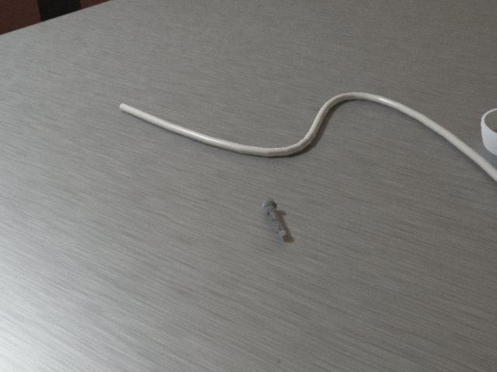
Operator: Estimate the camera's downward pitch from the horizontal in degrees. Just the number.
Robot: 30
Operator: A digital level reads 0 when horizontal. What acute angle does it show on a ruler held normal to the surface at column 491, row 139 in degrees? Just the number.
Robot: 11
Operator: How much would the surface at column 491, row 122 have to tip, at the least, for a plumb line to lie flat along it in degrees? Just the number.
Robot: 12
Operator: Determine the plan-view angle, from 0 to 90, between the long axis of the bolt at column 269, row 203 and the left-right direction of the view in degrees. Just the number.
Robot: 78
